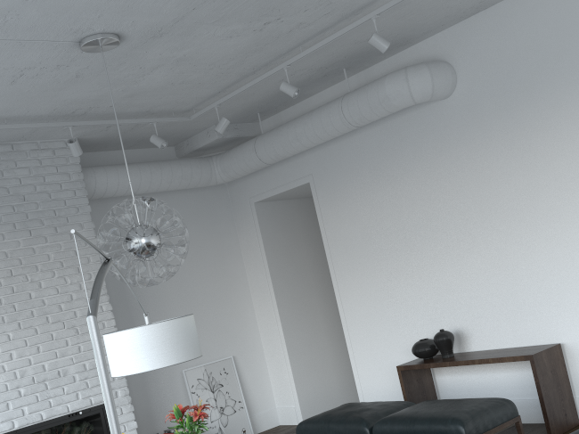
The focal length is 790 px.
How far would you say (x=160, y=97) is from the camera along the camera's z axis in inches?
257

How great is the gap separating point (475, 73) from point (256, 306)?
3770mm

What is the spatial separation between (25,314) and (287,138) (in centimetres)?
279

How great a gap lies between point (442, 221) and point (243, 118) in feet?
8.00

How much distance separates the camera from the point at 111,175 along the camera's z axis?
749 centimetres

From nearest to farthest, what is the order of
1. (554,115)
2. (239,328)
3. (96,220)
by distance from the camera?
1. (554,115)
2. (96,220)
3. (239,328)

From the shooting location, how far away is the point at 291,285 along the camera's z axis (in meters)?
8.69

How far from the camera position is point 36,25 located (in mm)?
4457

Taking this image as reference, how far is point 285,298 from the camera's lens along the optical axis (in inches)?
338

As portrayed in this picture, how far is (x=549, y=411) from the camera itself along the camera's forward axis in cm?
563

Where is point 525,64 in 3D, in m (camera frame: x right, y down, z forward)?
(1.76, -1.13, 5.91)

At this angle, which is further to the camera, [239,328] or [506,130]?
[239,328]

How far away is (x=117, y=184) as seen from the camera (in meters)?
7.52

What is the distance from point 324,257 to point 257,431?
208 centimetres

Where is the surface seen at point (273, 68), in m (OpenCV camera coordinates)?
(-0.13, -1.20, 6.41)

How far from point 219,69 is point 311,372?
151 inches

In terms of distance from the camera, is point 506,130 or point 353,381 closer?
point 506,130

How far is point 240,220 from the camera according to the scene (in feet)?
28.9

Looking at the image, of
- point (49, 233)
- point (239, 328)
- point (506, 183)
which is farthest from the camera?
point (239, 328)

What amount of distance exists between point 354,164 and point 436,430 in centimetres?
302

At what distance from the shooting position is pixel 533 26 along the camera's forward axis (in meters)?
5.83

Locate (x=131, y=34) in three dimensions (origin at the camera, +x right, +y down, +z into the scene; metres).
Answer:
(-0.98, -1.13, 4.93)

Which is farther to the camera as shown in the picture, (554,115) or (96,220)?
(96,220)
